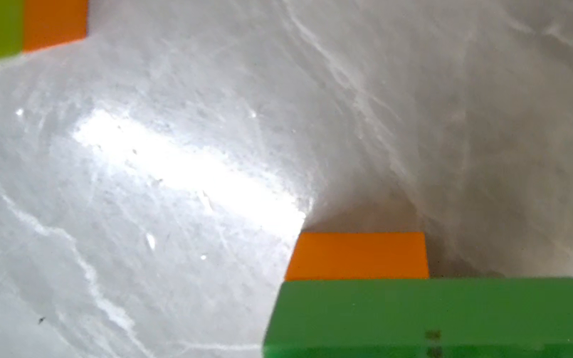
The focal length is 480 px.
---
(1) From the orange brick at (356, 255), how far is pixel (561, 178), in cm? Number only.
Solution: 5.3
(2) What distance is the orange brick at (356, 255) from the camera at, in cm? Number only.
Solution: 11.3
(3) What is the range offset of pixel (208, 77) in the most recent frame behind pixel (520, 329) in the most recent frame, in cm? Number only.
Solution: 3.2
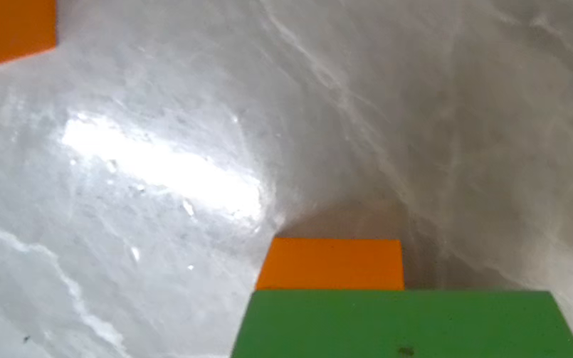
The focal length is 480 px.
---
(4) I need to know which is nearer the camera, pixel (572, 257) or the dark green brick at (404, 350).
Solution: dark green brick at (404, 350)
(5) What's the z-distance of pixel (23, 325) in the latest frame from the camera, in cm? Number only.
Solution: 14.6
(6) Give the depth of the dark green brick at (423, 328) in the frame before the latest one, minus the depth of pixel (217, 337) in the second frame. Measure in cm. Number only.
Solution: -5.2
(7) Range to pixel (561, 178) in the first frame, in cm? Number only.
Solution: 10.6
